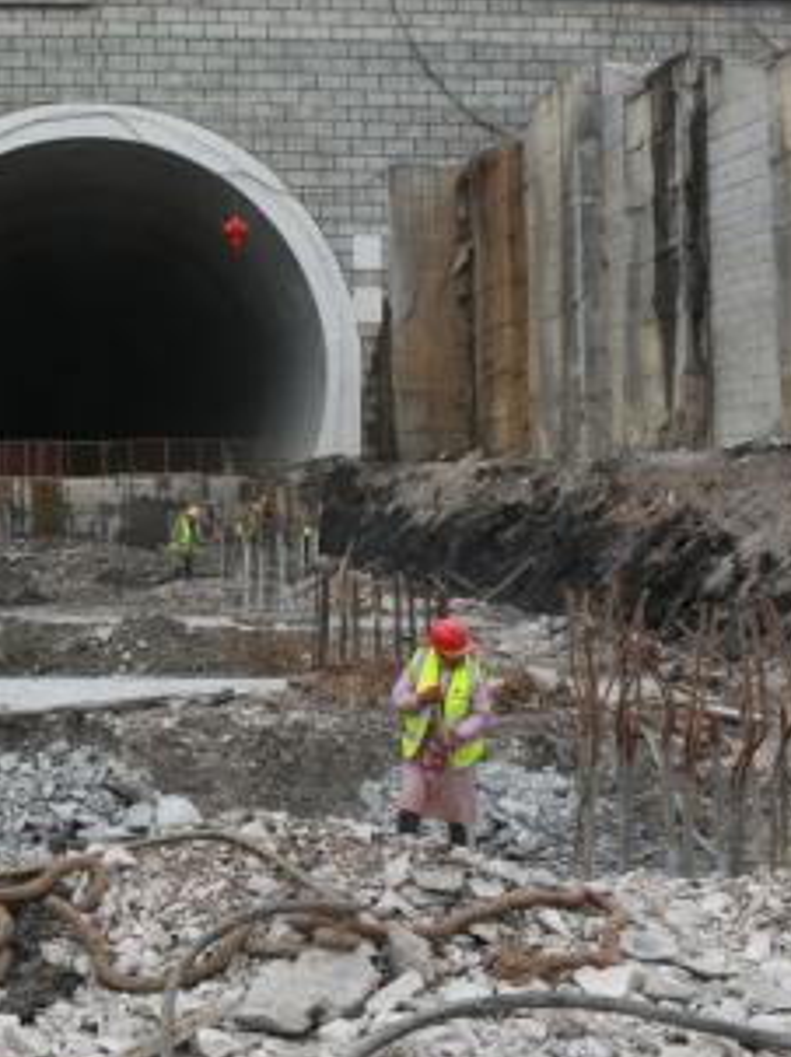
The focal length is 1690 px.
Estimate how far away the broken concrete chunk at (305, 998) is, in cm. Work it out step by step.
Opposite edges: (227, 1018), (379, 968)
Actual span ≈ 39.7 cm
Span in pixels = √((379 - 227)² + (1018 - 968)²) = 160 px
Depth = focal length · actual span / span in pixels = 1690 · 39.7 / 160 = 419.3 cm
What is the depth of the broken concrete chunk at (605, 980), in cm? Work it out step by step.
Opposite edges: (574, 981), (636, 973)
Actual span ≈ 15.8 cm
Span in pixels = √((636 - 574)² + (981 - 973)²) = 63 px
Depth = focal length · actual span / span in pixels = 1690 · 15.8 / 63 = 423.8 cm
